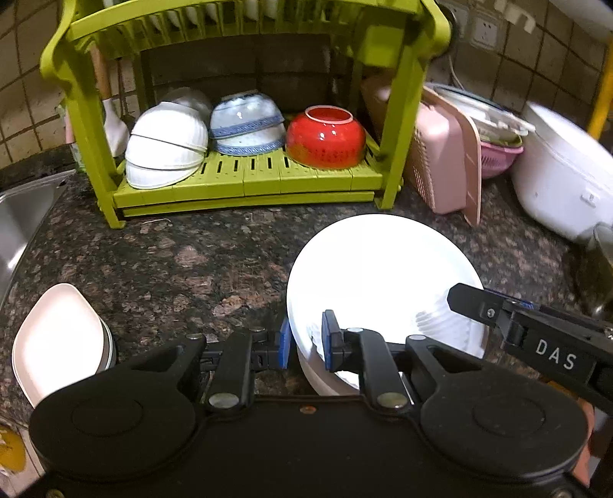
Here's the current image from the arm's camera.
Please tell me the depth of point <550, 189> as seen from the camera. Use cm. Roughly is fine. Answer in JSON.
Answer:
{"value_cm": 36}
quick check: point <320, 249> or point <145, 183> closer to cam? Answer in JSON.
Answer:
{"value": "point <320, 249>"}
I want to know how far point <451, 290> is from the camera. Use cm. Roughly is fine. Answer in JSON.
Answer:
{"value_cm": 17}
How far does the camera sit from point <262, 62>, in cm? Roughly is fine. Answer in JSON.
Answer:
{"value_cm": 48}
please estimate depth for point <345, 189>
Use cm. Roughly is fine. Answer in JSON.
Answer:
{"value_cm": 39}
